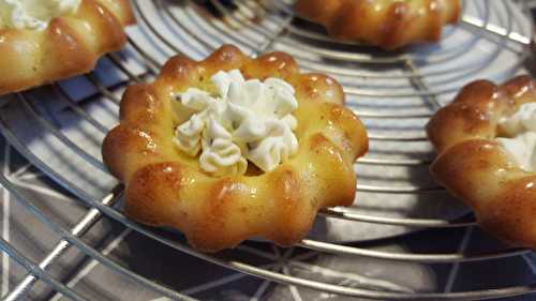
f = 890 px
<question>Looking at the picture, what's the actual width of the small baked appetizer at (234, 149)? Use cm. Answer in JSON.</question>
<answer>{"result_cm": 6.9}</answer>
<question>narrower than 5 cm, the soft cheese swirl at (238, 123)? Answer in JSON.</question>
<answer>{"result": true}</answer>
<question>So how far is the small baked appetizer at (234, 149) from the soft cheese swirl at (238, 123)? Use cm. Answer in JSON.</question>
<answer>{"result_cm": 0.9}</answer>
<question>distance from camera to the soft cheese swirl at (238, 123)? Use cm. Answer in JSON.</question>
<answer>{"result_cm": 23.5}</answer>
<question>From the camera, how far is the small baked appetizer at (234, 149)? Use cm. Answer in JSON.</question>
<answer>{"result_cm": 23.0}</answer>
